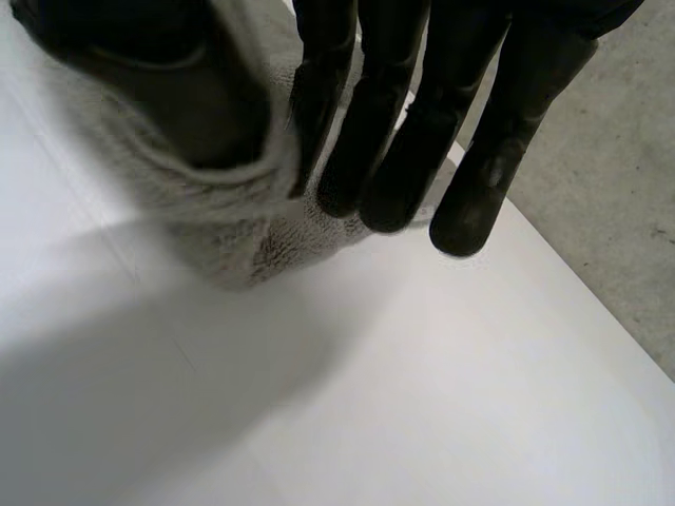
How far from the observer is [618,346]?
0.528 m

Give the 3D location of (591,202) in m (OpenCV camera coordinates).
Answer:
(0.340, -0.062, 0.544)

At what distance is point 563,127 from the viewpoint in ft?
1.771

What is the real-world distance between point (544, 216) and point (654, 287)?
0.522ft

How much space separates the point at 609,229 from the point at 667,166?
0.314ft

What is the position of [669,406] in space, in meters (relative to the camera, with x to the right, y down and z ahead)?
(0.418, 0.196, 0.513)

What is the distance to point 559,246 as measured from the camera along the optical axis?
22.71 inches

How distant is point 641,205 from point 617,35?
8.11 inches

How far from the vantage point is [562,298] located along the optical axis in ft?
1.721

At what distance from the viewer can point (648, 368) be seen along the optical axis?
53.5cm

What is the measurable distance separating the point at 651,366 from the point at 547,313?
7.23 inches

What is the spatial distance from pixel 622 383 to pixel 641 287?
0.432 ft

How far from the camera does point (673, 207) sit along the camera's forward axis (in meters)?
0.499

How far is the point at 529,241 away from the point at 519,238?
0.022 metres

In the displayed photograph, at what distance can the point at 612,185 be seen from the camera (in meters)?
0.527

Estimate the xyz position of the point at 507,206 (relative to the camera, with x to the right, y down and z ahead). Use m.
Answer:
(0.242, -0.061, 0.577)

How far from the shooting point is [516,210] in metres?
0.587

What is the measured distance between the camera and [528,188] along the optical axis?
1.906 ft
